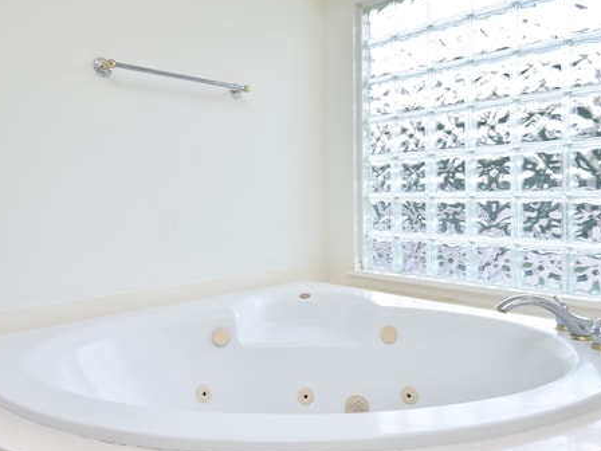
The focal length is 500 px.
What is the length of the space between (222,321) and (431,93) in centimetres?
125

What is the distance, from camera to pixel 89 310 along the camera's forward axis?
171 cm

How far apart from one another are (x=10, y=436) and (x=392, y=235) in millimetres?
1677

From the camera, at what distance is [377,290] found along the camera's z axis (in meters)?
2.28

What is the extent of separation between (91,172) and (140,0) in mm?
641

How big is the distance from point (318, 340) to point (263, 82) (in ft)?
3.71

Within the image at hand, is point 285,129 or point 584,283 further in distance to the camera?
point 285,129

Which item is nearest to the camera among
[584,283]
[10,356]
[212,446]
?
[212,446]

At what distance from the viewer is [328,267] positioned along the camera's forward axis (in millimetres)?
2492

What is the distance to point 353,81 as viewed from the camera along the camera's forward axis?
236 cm

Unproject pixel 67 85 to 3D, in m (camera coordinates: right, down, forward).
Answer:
(-0.75, -0.45, 1.62)

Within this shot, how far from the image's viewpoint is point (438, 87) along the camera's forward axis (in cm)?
206

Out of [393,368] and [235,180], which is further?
[235,180]

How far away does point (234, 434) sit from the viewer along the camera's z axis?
33.0 inches

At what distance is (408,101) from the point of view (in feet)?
7.14

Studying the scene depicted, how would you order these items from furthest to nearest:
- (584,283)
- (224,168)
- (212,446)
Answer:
(224,168) > (584,283) > (212,446)

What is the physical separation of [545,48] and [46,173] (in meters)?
1.73

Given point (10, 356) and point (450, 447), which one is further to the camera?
point (10, 356)

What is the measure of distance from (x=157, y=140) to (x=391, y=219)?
1064mm

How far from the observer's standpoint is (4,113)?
1504mm

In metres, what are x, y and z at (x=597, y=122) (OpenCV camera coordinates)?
(0.98, -0.34, 1.63)

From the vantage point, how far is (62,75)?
1607mm

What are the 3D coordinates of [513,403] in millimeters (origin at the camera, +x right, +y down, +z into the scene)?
(390, 325, 929)
